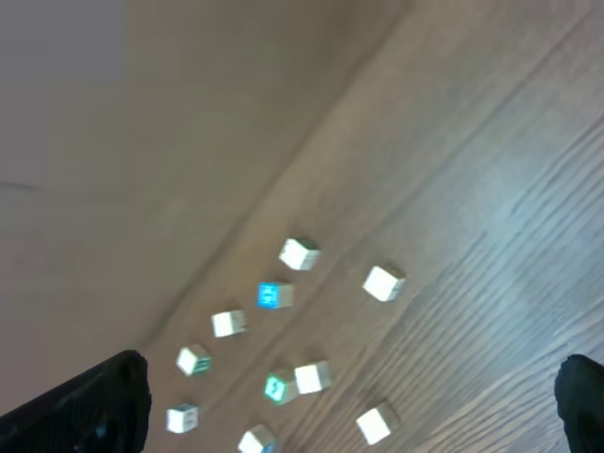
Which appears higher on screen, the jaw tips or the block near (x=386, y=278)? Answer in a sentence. In the image, the block near (x=386, y=278) appears higher than the jaw tips.
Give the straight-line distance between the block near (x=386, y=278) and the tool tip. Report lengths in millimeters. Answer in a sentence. Distance is 359 mm.
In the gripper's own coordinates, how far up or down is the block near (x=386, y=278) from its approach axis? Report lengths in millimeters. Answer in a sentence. Move 171 mm down.
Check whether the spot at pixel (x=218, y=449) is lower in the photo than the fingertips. Yes.
